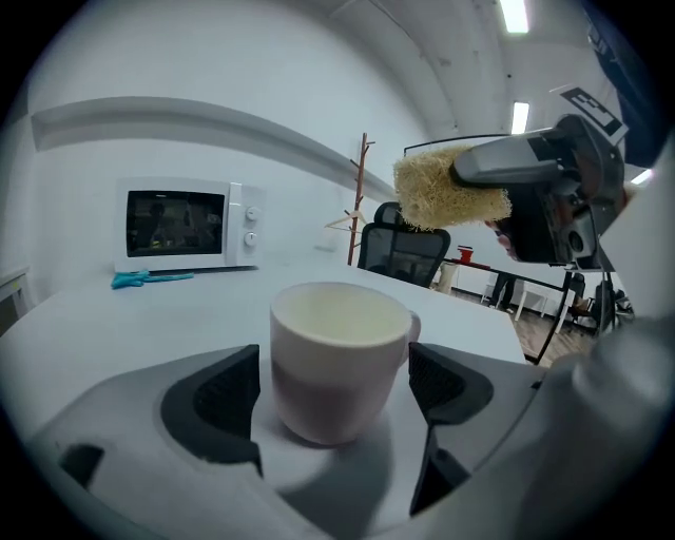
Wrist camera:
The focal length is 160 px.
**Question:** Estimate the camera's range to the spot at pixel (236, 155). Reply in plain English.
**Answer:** The spot at pixel (236, 155) appears at a camera distance of 67.8 centimeters.

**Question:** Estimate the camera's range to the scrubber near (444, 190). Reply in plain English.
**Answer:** The scrubber near (444, 190) appears at a camera distance of 9.7 centimeters.

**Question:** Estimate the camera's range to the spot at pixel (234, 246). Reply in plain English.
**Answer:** The spot at pixel (234, 246) appears at a camera distance of 40.0 centimeters.

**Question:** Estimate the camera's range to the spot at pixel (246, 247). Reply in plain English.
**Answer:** The spot at pixel (246, 247) appears at a camera distance of 42.7 centimeters.

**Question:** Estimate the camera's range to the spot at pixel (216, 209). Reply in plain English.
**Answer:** The spot at pixel (216, 209) appears at a camera distance of 35.0 centimeters.

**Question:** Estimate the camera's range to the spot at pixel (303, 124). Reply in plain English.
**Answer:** The spot at pixel (303, 124) appears at a camera distance of 74.5 centimeters.

